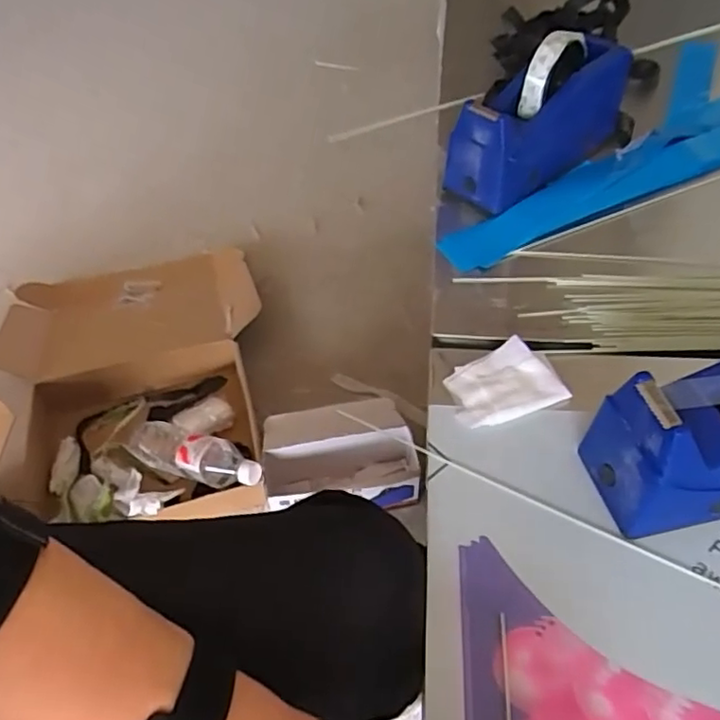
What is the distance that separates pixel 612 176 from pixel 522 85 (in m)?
0.130

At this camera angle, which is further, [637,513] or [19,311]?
[19,311]

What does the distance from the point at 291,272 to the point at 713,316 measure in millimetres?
861

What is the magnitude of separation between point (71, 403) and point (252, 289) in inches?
14.07

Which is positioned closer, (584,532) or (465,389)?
(584,532)

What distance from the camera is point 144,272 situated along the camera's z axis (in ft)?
4.068

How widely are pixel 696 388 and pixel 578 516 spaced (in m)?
0.107

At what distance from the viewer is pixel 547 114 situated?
0.559 metres

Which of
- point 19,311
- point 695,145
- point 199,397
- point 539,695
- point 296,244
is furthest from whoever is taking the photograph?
point 296,244

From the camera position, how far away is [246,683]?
0.270m

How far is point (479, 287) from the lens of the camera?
0.538m

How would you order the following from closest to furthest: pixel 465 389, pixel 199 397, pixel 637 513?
pixel 637 513 < pixel 465 389 < pixel 199 397

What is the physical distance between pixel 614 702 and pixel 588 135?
51.9 cm

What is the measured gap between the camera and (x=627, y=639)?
34.6cm

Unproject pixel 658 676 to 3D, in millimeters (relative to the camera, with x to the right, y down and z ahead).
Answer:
(163, 172, 333)

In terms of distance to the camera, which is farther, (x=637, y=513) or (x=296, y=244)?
(x=296, y=244)

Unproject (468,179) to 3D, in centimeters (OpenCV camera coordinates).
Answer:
(10.2, -17.0, 57.8)

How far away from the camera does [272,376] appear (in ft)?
3.466

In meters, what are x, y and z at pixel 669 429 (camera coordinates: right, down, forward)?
(0.163, 0.036, 0.322)

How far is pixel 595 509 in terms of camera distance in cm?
39.7

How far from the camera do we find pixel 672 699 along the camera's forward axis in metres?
0.326

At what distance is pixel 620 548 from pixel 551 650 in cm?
7.9

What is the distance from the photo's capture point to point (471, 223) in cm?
58.9
